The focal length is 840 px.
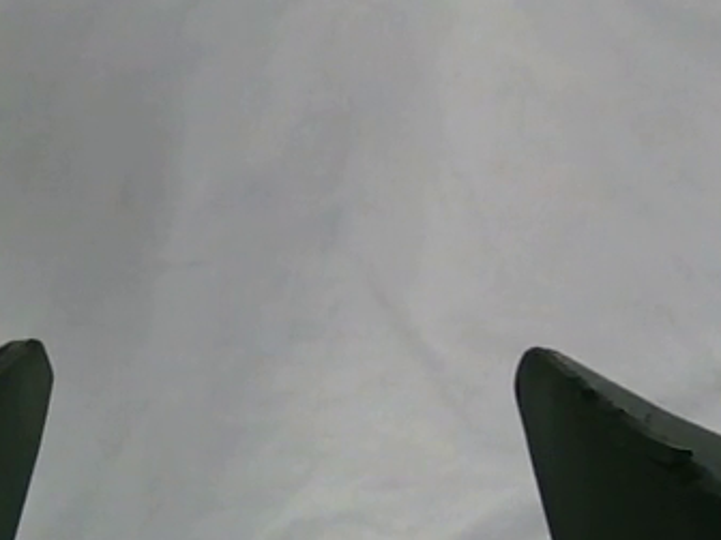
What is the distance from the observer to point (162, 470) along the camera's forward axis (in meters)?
0.277

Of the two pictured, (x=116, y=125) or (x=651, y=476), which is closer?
(x=651, y=476)

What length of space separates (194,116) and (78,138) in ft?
0.122

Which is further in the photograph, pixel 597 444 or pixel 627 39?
pixel 627 39

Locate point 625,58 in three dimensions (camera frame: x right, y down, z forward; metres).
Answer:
(0.104, -0.083, 0.337)

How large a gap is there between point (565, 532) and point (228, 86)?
0.183m

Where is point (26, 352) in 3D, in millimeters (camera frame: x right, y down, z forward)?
(-57, 14, 138)

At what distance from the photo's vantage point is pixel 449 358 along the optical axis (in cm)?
32.1

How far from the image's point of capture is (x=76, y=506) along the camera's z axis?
0.266 m

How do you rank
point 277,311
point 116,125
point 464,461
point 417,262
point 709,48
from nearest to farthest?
point 116,125 < point 277,311 < point 417,262 < point 464,461 < point 709,48

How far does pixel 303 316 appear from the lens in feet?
0.957

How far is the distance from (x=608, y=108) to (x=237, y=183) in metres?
0.156

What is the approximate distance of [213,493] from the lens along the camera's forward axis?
28.7 cm

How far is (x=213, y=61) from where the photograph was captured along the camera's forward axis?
0.863 ft

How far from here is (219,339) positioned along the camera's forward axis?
0.915ft

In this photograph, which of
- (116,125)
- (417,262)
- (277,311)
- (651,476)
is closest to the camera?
(651,476)

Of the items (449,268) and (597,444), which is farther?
(449,268)

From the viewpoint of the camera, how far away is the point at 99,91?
9.78 inches

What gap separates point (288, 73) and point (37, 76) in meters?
0.080

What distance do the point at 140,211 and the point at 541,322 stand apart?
6.52 inches

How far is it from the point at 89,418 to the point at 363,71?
14.8 centimetres

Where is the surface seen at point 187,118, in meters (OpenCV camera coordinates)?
(-0.055, -0.048, 0.262)

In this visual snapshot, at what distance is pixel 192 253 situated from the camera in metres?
0.270
